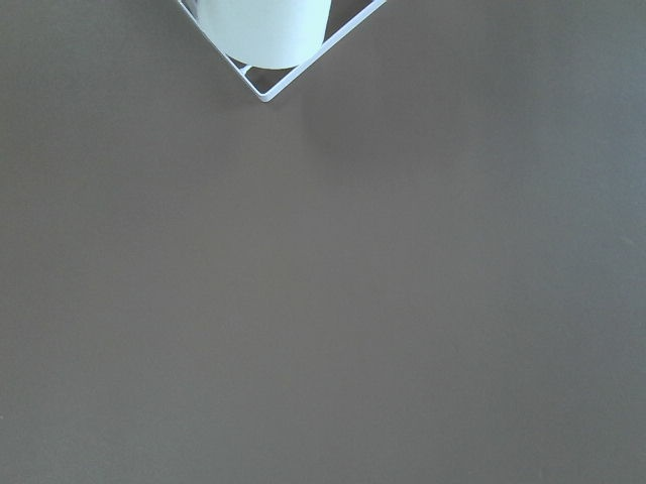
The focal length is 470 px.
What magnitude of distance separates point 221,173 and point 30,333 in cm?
19.4

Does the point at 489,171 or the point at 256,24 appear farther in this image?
the point at 489,171

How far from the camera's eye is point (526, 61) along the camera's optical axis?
14.40 inches

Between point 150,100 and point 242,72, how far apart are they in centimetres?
7.6

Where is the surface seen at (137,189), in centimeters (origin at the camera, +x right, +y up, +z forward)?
(-14.5, 4.4, 36.7)

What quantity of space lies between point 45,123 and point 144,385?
22.0cm

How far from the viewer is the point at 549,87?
36.5cm

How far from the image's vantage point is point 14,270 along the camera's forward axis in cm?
36.6

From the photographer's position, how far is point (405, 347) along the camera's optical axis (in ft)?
1.184

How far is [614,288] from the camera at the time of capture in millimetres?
360

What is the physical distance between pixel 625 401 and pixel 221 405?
1.016 feet

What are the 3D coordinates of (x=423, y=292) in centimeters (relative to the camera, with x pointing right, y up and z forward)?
(7.7, -3.7, 36.2)

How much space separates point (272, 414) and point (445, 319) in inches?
6.00

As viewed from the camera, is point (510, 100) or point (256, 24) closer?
point (256, 24)

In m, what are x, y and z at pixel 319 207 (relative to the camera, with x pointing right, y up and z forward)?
(-0.003, 0.029, 0.365)

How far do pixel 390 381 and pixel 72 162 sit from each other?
0.987 ft

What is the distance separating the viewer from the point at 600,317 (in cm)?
36.0

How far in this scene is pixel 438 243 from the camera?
36.3cm

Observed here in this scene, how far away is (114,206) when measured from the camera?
0.367m

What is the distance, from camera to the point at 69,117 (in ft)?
1.211

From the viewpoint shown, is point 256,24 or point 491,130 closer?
point 256,24
